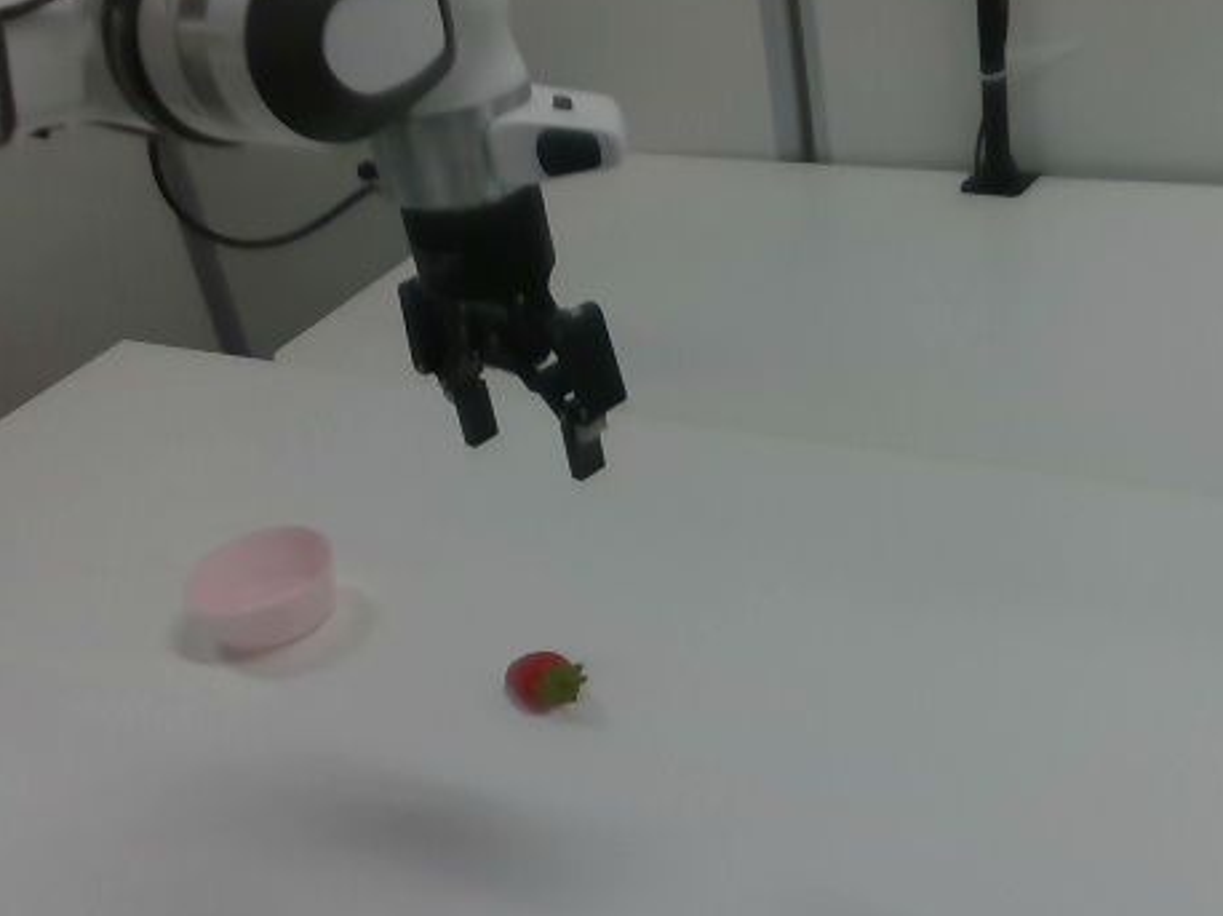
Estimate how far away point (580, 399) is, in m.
0.876
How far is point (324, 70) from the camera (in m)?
0.716
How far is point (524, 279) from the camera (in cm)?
86.7
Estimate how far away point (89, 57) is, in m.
0.754
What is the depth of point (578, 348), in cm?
86.3
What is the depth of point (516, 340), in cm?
88.9
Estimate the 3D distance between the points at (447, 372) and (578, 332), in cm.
12.2
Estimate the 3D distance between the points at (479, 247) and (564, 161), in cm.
6.4
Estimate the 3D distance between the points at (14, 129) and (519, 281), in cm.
25.2
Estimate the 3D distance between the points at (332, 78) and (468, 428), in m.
0.285
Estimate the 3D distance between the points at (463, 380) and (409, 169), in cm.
16.4
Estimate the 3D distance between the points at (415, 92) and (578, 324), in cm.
15.2
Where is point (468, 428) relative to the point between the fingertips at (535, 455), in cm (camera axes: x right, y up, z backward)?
-4.2, 1.6, -1.3
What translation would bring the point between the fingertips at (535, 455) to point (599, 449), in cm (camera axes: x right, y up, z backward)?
4.2, 0.2, 3.9
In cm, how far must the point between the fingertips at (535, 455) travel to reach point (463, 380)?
6.2
